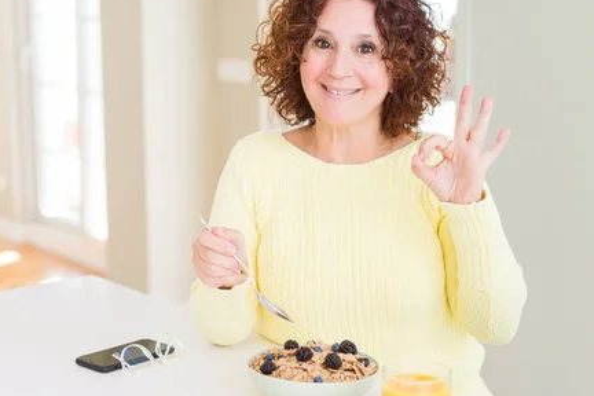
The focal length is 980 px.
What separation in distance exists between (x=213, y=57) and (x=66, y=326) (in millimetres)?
2402

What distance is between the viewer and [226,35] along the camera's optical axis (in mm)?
3863

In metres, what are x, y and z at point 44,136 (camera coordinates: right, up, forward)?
(-1.36, 0.33, 5.26)

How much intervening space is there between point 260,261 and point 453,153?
464mm

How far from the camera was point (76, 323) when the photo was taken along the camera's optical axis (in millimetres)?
1689

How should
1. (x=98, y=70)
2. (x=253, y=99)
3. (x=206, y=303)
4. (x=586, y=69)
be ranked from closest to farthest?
1. (x=206, y=303)
2. (x=586, y=69)
3. (x=253, y=99)
4. (x=98, y=70)

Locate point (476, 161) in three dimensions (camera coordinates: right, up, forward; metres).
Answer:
(0.26, 0.05, 1.43)

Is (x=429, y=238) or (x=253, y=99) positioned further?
(x=253, y=99)

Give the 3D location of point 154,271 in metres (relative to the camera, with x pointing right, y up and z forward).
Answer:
(-0.57, -0.30, 3.92)

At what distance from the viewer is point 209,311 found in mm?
1567

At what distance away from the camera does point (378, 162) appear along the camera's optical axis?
1765mm

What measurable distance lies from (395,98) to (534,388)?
1224mm

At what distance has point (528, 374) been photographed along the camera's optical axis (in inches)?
107

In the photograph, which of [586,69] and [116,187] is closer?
[586,69]

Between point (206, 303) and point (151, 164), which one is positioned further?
point (151, 164)

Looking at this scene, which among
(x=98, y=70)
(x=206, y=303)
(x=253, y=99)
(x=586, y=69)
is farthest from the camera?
(x=98, y=70)

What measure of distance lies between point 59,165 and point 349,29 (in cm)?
369

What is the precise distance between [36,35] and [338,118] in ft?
12.4

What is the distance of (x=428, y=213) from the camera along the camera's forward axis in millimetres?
1699

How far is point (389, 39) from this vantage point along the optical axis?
1752 mm

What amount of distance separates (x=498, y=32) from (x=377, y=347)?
1281mm

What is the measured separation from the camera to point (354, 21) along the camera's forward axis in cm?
176

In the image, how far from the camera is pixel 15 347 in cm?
157
